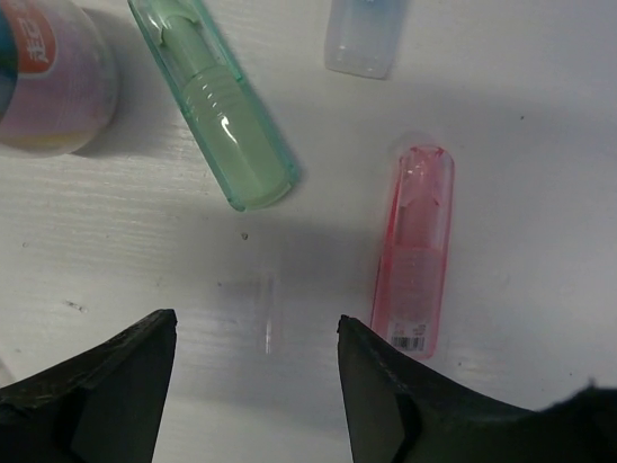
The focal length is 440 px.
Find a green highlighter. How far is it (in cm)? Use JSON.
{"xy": [221, 107], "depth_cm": 15.0}
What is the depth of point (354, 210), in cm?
17.2
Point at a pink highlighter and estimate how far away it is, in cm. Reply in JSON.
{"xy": [414, 255], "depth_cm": 16.8}
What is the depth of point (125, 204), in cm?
17.0
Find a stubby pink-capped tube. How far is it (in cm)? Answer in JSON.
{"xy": [7, 68], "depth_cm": 9.1}
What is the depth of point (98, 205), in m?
0.170
